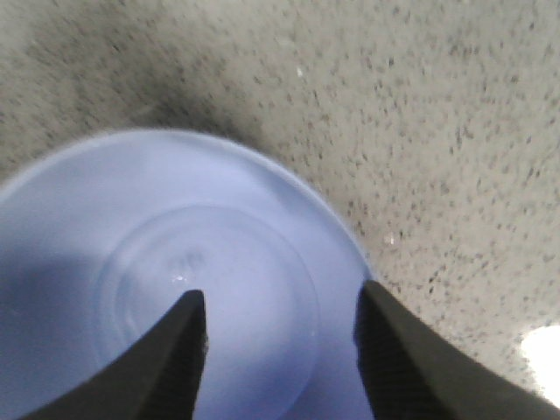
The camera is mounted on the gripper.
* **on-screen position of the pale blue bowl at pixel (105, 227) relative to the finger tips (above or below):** above
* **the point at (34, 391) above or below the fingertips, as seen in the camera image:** below
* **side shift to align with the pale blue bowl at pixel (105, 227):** left: 3.0 inches
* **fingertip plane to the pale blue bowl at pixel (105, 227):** 2.9 inches
